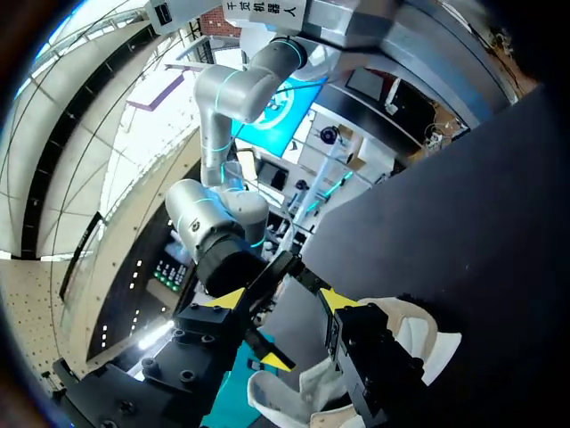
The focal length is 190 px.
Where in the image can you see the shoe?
(437, 343)

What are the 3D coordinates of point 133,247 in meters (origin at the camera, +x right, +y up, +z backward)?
(-4.730, -0.908, -4.506)

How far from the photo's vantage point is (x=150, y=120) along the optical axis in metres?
3.47

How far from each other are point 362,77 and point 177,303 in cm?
722.6

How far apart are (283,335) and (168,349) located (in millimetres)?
655

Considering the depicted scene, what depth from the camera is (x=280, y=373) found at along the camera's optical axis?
0.41m

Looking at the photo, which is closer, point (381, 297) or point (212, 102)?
point (381, 297)

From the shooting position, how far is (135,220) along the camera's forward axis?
170.00 inches

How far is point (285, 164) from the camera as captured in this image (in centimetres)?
530.0

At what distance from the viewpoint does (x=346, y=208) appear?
0.72 meters

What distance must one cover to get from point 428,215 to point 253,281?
0.29 meters

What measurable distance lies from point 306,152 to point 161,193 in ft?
13.96

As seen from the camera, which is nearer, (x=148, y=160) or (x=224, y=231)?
(x=224, y=231)

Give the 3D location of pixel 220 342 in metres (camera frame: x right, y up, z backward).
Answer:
(-0.027, -0.054, -0.065)

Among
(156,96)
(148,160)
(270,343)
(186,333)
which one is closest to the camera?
(186,333)

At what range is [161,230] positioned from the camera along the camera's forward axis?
4.99m

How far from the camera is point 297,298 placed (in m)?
0.70

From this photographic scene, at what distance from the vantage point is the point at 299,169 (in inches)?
205.75
